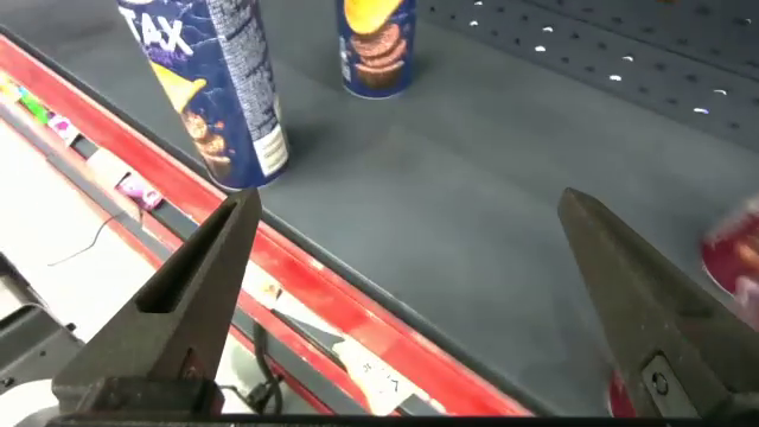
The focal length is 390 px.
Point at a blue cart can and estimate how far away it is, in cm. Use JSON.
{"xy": [375, 21], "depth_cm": 28.9}
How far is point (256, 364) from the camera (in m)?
1.07
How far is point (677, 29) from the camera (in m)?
0.30
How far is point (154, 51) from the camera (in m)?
0.19
